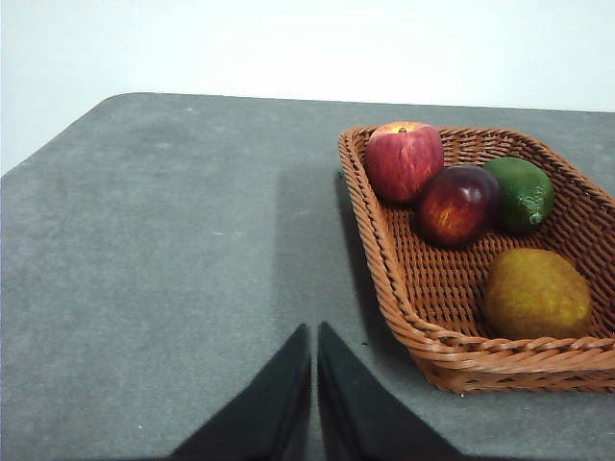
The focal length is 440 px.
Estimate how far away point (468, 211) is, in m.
0.32
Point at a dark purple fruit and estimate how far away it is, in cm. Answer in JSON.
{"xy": [455, 204], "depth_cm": 32.1}
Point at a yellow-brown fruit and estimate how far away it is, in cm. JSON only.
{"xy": [535, 294], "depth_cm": 24.2}
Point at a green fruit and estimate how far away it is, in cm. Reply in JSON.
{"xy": [519, 191], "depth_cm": 34.5}
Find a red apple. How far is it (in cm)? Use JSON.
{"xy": [405, 158], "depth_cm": 36.5}
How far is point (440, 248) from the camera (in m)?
0.35
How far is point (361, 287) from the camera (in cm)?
31.9
